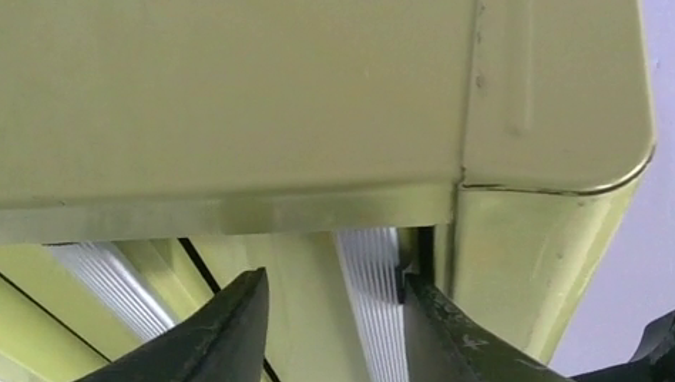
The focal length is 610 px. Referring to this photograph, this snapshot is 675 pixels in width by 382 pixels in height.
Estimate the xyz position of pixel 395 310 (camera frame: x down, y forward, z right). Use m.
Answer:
(0.031, 0.161, 0.015)

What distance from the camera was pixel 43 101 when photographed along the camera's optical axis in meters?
0.132

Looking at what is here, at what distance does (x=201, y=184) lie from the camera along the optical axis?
114 mm

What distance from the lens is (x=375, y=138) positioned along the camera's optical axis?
4.48 inches

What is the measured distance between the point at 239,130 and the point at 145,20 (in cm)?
4.3

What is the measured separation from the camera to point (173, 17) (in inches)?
5.52

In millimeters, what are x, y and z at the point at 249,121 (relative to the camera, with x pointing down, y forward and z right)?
(-13, 121, -17)

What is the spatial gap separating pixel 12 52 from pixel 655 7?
1.524 ft

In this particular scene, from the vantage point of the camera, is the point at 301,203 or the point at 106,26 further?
the point at 106,26

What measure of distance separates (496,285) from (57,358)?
0.148 meters

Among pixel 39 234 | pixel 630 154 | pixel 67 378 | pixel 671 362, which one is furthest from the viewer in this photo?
pixel 671 362

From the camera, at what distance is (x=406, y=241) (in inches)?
5.40

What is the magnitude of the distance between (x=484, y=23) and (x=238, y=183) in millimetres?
59

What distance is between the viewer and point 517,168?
10.6cm

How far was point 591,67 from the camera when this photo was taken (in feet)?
0.377

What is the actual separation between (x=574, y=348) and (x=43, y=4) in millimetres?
450

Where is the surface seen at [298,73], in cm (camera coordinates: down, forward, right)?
(-2.4, 12.6, -0.8)

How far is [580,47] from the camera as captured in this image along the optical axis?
0.118m

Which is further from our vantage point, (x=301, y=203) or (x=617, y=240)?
(x=617, y=240)

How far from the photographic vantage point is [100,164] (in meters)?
0.121

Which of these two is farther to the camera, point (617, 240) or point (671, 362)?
point (617, 240)

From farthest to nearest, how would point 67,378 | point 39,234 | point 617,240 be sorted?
1. point 617,240
2. point 67,378
3. point 39,234

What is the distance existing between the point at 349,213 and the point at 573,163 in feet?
0.133
